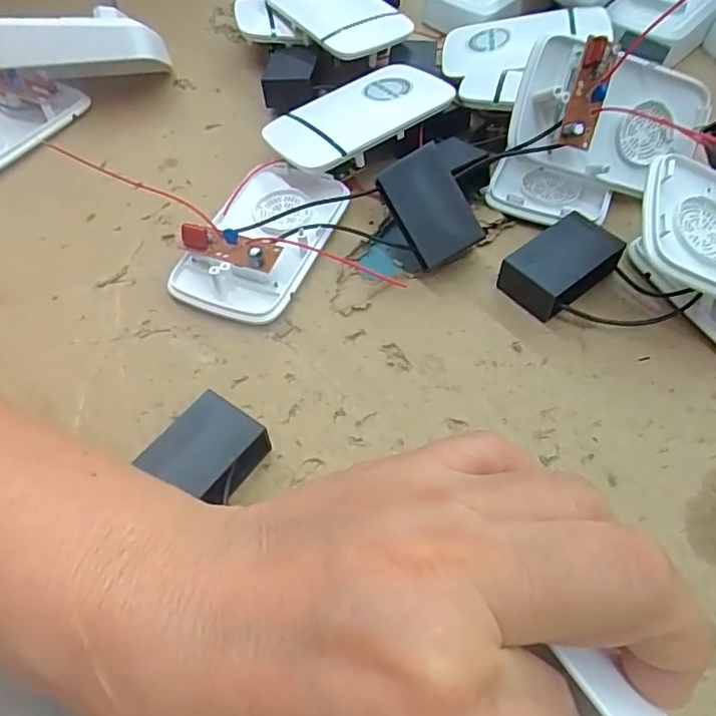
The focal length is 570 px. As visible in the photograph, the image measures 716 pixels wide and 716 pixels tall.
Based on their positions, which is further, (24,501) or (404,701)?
(24,501)

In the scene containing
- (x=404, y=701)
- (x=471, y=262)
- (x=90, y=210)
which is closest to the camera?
(x=404, y=701)

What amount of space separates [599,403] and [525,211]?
10.2 cm

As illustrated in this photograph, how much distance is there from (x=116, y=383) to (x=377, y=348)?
11.1 centimetres

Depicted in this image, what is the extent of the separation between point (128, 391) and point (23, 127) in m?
0.212

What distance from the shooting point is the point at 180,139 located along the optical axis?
0.333m

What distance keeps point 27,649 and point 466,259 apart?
218 mm

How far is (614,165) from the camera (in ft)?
0.898

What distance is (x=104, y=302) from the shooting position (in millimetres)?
266

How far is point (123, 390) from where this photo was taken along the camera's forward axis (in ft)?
0.783

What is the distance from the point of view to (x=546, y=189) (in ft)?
0.949

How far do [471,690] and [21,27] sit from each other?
1.292 feet

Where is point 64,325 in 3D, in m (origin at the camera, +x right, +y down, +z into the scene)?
(-0.133, -0.015, 0.259)

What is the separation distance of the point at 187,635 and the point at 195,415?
10.2 centimetres

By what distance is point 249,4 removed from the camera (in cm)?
37.3

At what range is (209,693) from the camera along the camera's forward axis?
0.110m

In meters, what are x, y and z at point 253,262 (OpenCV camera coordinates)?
(-0.045, -0.041, 0.248)

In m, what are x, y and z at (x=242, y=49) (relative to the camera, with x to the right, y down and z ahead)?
(-0.079, -0.210, 0.389)

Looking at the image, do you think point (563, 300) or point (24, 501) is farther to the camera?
point (563, 300)

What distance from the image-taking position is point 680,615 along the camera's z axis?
11.0 centimetres

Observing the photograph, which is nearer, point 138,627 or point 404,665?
point 404,665

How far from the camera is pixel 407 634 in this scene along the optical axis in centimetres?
9.9

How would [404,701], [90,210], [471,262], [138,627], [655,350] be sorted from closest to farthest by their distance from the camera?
[404,701] < [138,627] < [655,350] < [471,262] < [90,210]
